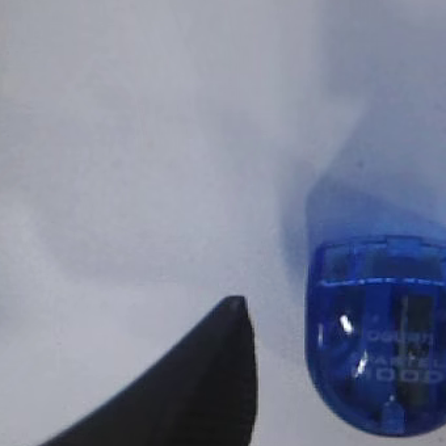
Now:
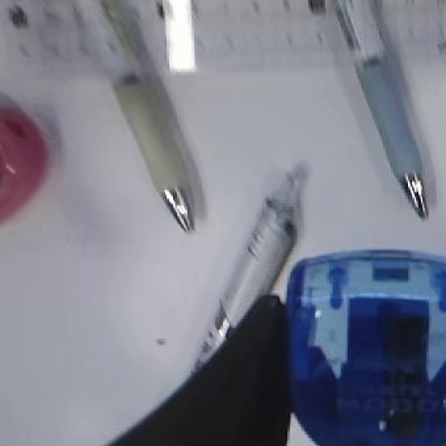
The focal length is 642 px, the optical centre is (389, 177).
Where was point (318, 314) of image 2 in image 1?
moved
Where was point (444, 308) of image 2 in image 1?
moved
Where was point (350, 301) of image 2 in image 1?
moved
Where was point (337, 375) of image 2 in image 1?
moved
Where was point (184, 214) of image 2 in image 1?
out of view
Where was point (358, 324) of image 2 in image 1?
moved
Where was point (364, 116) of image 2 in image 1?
out of view
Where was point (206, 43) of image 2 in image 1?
out of view
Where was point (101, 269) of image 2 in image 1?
out of view
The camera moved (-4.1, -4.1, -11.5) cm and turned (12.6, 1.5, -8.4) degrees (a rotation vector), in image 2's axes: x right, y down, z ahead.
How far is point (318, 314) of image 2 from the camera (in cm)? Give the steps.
Same point in image 1: it moved, so can't triangulate
Estimated depth ≈ 11.0 cm
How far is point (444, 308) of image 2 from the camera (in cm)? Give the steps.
Same point in image 1: it moved, so can't triangulate
Estimated depth ≈ 11.1 cm
